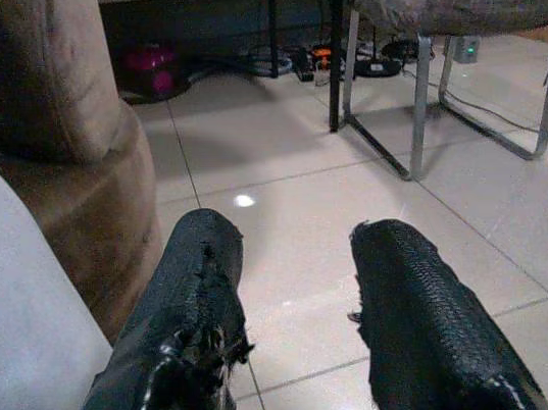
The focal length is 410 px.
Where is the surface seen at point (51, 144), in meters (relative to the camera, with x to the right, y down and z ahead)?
(-0.250, -0.068, 0.457)

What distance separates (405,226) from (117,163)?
1.723 ft

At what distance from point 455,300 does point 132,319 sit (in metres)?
0.050

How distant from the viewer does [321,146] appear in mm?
1226

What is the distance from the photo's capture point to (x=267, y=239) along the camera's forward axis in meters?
0.919

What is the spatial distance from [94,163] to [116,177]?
0.040m

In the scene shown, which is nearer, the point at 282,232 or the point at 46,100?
the point at 46,100

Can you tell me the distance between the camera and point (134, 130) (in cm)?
65.9

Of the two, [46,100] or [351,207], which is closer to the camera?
[46,100]

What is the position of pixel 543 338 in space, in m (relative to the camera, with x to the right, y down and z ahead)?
(0.451, 0.223, 0.709)

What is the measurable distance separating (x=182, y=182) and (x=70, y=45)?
67.3 cm

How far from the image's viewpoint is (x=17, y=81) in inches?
16.35

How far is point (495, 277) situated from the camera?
80.9 centimetres

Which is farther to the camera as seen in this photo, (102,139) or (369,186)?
(369,186)

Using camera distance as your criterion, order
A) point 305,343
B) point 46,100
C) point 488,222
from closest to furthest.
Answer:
point 46,100 → point 305,343 → point 488,222

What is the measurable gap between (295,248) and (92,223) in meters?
0.484

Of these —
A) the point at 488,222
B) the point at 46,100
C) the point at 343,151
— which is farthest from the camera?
the point at 343,151

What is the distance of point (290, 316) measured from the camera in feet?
2.508

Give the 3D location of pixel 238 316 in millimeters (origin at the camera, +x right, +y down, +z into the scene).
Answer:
(-7, 20, 75)

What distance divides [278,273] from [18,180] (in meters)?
0.518

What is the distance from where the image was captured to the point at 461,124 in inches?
50.35

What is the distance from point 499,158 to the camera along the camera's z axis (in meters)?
1.111

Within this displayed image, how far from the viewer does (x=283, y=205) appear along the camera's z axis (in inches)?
39.55
